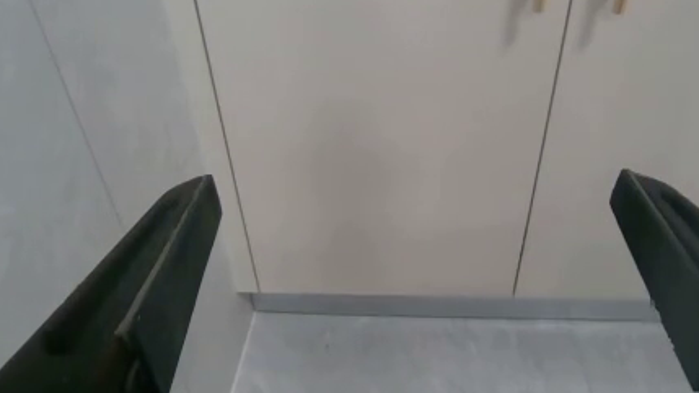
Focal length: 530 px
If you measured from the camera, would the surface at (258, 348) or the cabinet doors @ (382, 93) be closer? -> The cabinet doors @ (382, 93), I think.
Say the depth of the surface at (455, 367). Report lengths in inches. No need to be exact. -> 33 in, roughly.
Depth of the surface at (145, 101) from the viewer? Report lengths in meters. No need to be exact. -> The camera is 0.55 m from the surface at (145, 101).
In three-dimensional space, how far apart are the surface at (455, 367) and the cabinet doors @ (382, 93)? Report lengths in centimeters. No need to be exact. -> Roughly 46 cm.
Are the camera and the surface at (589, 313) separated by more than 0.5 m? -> Yes
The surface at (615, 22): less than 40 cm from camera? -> No
